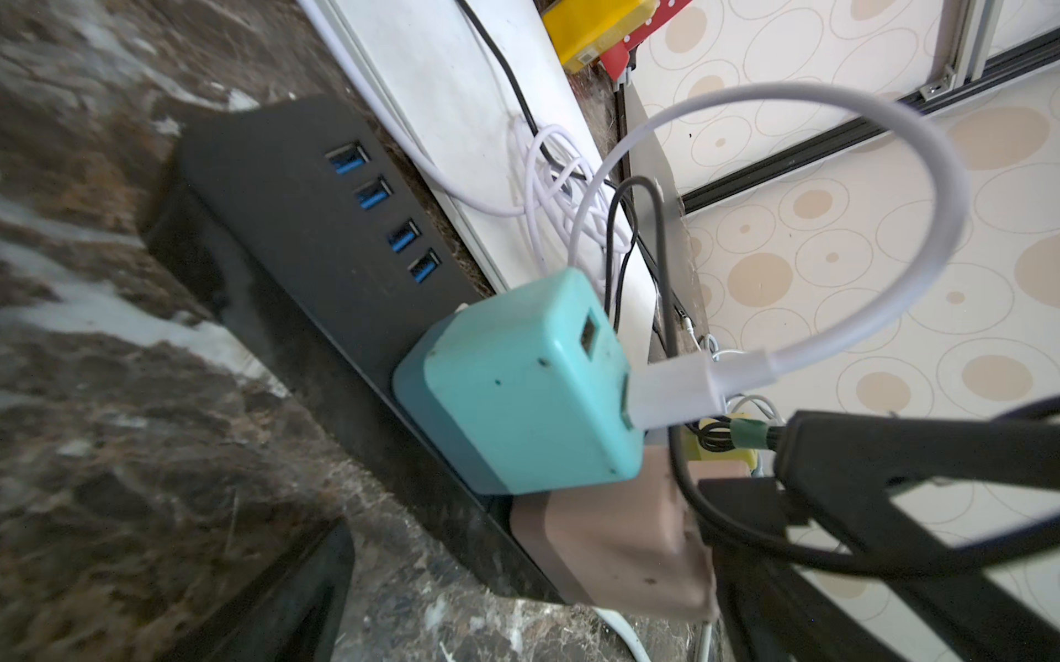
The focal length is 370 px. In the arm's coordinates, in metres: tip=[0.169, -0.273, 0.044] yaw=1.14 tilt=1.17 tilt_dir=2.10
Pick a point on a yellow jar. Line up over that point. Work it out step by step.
Yellow jar: at (602, 22)
Where the gripper would land: (438, 533)
Offset right in the image ≈ 0.100 m
Offset up in the image ≈ 0.335 m
Image right, in the arm's axes = (cos(yaw), sin(yaw)) = (cos(1.14), sin(1.14)) = (0.418, 0.909)
Image up, in the arm's axes = (-sin(yaw), cos(yaw)) = (-0.909, 0.418)
Move = offset right × image right + offset up × image up = 0.100 × (0.418, 0.909) + 0.335 × (-0.909, 0.418) = (-0.263, 0.231) m
Goal = tip + move = (0.169, -0.273) + (-0.263, 0.231) = (-0.094, -0.042) m
Distance to move = √((-0.263)² + 0.231²) = 0.350 m
Lined up already (within 0.02 m)? 0.350 ≥ 0.02, so no
